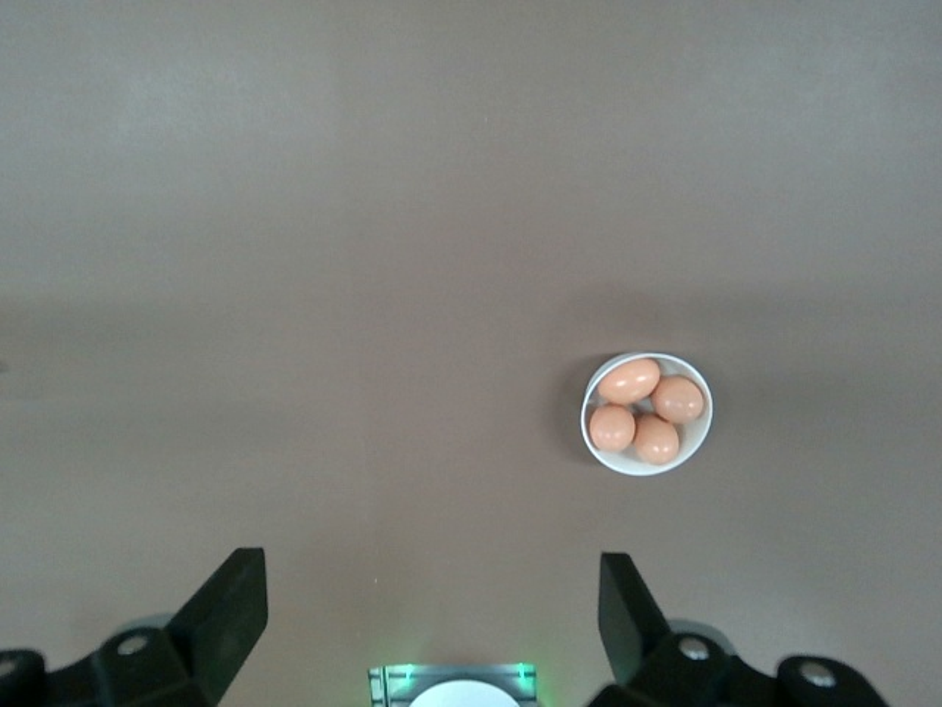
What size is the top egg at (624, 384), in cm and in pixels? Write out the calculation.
Real size ≈ 5.6 cm
Edge pixels: (602, 396), (659, 367)
Apparent size = sqrt((659 - 602)^2 + (396 - 367)^2) = 64 px
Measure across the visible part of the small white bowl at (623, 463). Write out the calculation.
Real size ≈ 11.6 cm
Edge pixels: (582, 413), (711, 413)
Apparent size = 711 - 582 = 129 px
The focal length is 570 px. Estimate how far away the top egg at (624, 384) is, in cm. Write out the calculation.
Depth = focal length * real size / apparent size = 570 * 5.6 / 64 = 49.9 cm
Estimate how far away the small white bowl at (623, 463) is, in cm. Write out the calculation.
Depth = focal length * real size / apparent size = 570 * 11.6 / 129 = 51.3 cm
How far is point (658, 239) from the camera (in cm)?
51.1
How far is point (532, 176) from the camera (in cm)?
49.5
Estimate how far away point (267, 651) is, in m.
0.654
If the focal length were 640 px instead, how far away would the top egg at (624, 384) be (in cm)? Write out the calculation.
Depth = focal length * real size / apparent size = 640 * 5.6 / 64 = 56.0 cm
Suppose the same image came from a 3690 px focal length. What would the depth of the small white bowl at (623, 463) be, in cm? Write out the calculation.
Depth = focal length * real size / apparent size = 3690 * 11.6 / 129 = 331.8 cm
